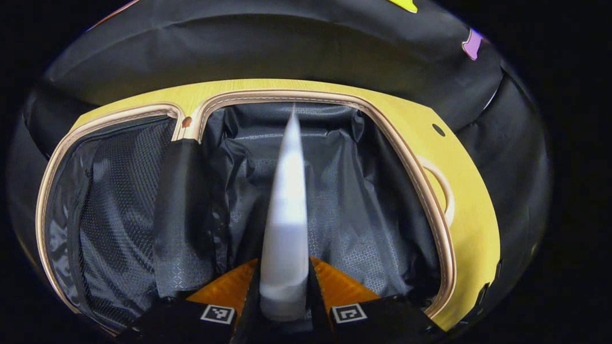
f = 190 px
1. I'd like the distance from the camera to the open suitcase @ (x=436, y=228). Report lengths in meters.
0.130 meters, roughly.
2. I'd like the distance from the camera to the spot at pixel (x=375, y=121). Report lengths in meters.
0.214 meters, roughly.
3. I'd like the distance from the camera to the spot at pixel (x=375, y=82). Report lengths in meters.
0.397 meters, roughly.
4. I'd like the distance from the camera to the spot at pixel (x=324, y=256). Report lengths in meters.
0.156 meters, roughly.
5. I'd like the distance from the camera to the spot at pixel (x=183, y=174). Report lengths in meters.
0.106 meters, roughly.
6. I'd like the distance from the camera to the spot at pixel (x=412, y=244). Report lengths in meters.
0.150 meters, roughly.
